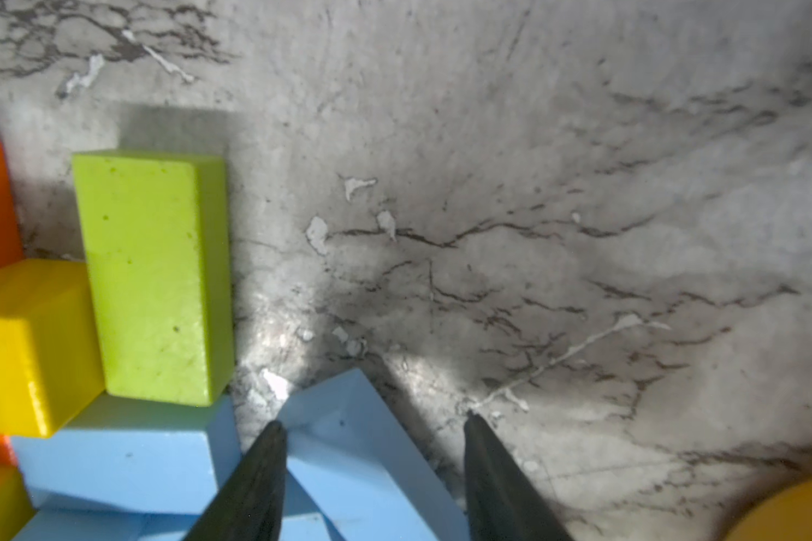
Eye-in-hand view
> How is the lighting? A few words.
Uneven, with soft shadows and glare
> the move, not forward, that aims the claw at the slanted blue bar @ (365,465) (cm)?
left: 0.4 and down: 0.1
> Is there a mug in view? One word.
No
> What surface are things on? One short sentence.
They are on a grey, marble-patterned surface.
